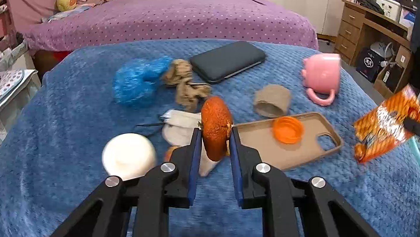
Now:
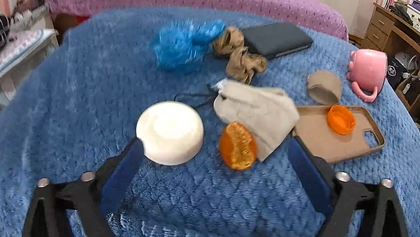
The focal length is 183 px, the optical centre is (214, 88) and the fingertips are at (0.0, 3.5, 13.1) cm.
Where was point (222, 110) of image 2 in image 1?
[170, 136]
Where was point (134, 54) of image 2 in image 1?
[101, 93]
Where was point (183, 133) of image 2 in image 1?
[137, 158]
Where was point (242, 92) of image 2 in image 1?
[185, 119]
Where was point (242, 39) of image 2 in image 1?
[189, 69]
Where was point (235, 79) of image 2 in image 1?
[183, 106]
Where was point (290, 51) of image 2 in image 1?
[241, 70]
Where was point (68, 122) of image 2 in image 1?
[53, 156]
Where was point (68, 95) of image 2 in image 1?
[50, 133]
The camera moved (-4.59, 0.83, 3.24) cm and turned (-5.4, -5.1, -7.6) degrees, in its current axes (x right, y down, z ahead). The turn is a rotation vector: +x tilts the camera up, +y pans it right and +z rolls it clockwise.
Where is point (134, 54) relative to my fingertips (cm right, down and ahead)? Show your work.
Same point in image 1: (101, 93)
Lens distortion: too large to triangulate
Depth ~ 24.1 cm
Right of the camera ~ -11.4 cm
Down from the camera ~ -4.9 cm
Offset = (right, down, depth) - fingertips = (-11.4, -4.9, 24.1) - (0.0, 3.5, 13.1) = (-11.4, -8.4, 11.0) cm
If I closed now, would that point be between the fingertips? no
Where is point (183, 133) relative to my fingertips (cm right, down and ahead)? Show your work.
Same point in image 1: (137, 158)
Lens distortion: too large to triangulate
Depth ~ 14.1 cm
Right of the camera ~ -2.5 cm
Down from the camera ~ 3.6 cm
Offset = (right, down, depth) - fingertips = (-2.5, 3.6, 14.1) - (0.0, 3.5, 13.1) = (-2.5, 0.1, 1.0) cm
If I closed now, would that point be between the fingertips? maybe
